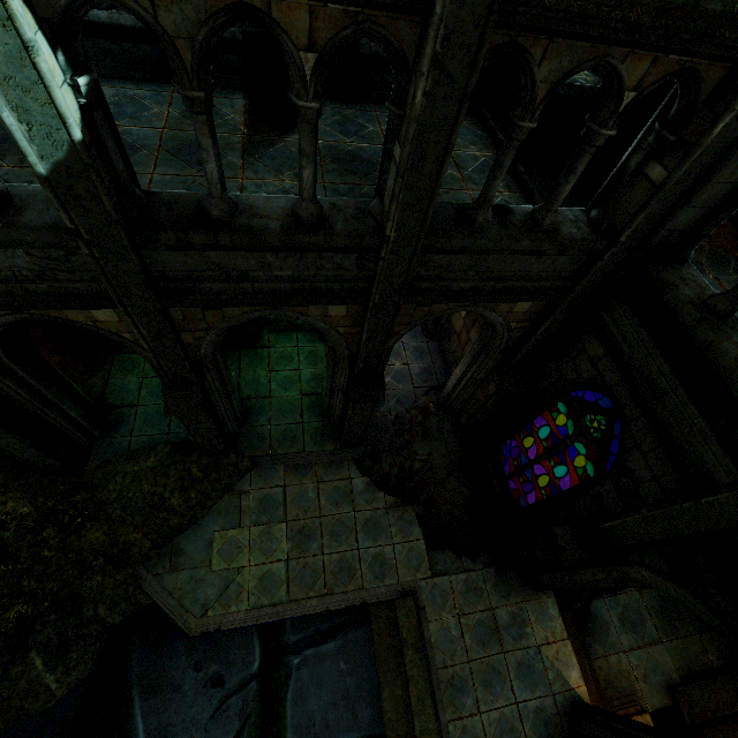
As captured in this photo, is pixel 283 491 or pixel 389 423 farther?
pixel 389 423

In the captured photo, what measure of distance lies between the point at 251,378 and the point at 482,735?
9.09 m

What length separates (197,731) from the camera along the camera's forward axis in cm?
672

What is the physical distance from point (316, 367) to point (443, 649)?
7213mm

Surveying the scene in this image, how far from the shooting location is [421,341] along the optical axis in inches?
457

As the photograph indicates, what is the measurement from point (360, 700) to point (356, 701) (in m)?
0.07

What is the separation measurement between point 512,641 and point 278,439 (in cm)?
686

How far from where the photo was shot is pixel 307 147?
372 cm

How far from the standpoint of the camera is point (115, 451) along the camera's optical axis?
28.0ft

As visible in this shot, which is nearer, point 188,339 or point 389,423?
point 188,339

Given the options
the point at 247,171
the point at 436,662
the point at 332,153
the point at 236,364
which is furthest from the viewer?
the point at 236,364

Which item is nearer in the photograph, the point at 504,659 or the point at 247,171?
the point at 247,171

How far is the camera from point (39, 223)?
375 cm

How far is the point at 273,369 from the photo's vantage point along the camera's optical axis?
10.3 metres

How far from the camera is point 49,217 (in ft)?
12.5

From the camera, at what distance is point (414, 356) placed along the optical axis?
11234mm

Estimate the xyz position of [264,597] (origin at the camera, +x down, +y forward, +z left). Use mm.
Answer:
(4735, 7633, 2159)

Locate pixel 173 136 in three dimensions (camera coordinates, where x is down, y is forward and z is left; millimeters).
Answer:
(-4098, 6508, 3447)

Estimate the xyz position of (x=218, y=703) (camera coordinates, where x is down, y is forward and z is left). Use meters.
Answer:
(6.31, 6.95, 2.83)

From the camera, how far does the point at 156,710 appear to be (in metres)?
6.78

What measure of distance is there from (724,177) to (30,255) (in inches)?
308

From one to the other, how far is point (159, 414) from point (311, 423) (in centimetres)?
375

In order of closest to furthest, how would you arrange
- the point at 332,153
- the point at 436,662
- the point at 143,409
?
the point at 332,153 → the point at 436,662 → the point at 143,409
